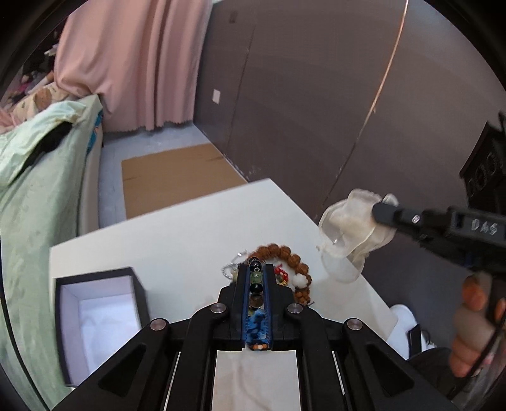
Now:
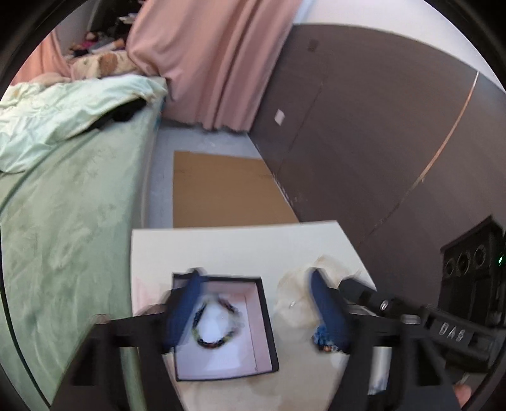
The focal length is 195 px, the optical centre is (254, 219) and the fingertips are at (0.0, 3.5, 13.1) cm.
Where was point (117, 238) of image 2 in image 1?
[41, 260]
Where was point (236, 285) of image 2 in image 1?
[113, 281]
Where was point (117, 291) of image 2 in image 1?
[44, 311]
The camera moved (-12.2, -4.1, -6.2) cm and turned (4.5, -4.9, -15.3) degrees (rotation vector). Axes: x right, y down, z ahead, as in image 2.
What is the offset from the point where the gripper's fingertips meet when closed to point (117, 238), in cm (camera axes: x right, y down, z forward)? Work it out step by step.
Match in image 1: (41, 260)
Lens distortion: too large to triangulate
Depth ≈ 25.0 cm
Right of the camera ≈ -21.5 cm
Down from the camera ≈ 2.9 cm
Offset = (right, down, depth) − fingertips = (-21.5, 2.9, 25.0) − (0.0, 3.5, 13.1) = (-21.5, -0.6, 11.9) cm
Between the fingers? no
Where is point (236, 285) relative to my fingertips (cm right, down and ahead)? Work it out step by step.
Match in image 1: (113, 281)
Lens distortion: too large to triangulate
Depth ≈ 22.6 cm
Right of the camera ≈ -2.2 cm
Down from the camera ≈ 7.9 cm
Offset = (right, down, depth) − fingertips = (-2.2, 7.9, 22.6) − (0.0, 3.5, 13.1) = (-2.2, 4.4, 9.5) cm
Between the fingers? no
